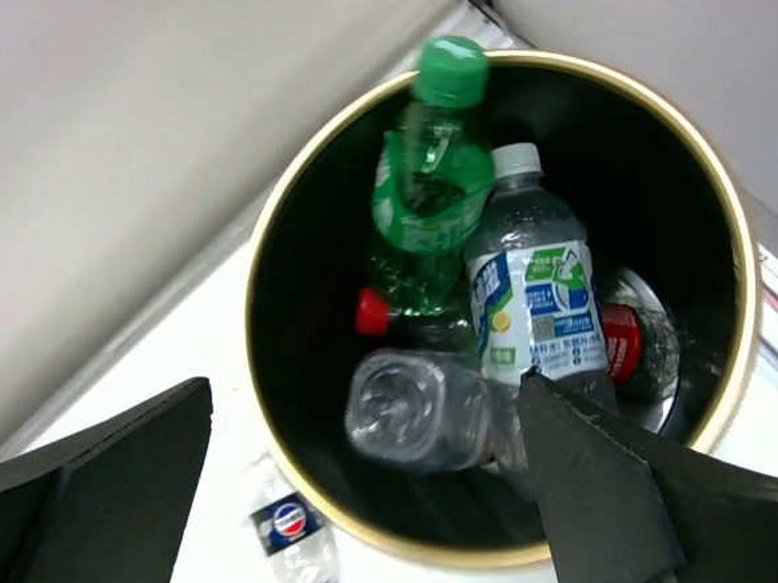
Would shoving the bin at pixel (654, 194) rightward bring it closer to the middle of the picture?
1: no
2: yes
1
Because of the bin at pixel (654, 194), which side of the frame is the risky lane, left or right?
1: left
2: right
2
